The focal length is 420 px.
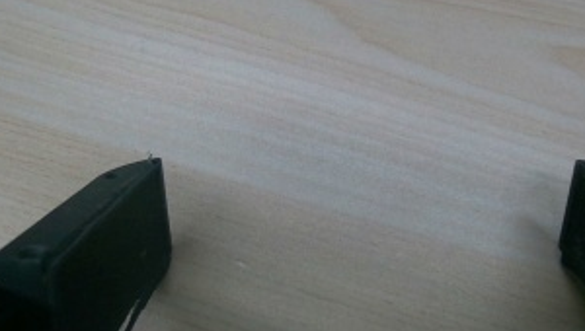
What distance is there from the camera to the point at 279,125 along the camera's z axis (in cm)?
11.4

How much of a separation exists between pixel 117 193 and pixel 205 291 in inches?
1.45

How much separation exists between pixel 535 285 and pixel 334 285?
1.78 inches

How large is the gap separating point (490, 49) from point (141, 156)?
0.339ft

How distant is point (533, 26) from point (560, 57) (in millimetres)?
13

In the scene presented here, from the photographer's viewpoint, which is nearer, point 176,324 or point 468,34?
point 176,324

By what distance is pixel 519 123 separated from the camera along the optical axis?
10.9 centimetres

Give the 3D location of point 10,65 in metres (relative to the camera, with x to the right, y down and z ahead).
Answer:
(-0.083, -0.030, 0.130)

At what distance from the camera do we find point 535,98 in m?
0.112

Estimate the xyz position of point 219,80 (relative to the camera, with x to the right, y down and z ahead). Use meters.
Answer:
(-0.021, -0.024, 0.122)

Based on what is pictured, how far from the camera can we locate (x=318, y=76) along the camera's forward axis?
0.120 meters

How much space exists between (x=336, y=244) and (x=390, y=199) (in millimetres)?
18

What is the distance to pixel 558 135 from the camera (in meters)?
0.107

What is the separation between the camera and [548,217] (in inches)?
3.86

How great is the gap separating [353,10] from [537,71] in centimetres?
5.7

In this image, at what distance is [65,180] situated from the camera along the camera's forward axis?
4.41 inches

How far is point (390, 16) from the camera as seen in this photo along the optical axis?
128mm

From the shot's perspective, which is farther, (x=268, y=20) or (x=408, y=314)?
(x=268, y=20)

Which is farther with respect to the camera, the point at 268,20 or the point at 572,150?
the point at 268,20

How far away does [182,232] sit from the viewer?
104 millimetres

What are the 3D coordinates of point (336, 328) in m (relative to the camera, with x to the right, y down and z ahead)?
(0.010, 0.035, 0.092)

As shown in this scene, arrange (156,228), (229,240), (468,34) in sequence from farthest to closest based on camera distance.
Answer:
(468,34) → (229,240) → (156,228)

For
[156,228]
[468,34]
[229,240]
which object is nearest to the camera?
[156,228]
